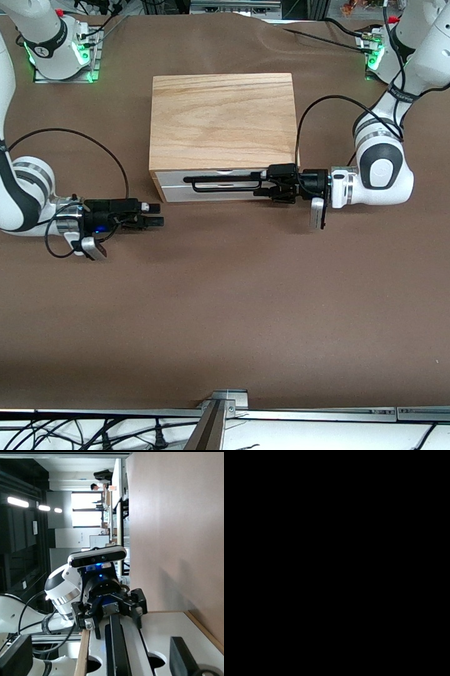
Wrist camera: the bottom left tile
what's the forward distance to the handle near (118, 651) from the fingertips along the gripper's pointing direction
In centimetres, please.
Looks like 8.5cm.
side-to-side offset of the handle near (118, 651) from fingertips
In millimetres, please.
For the handle near (118, 651): 12mm right.
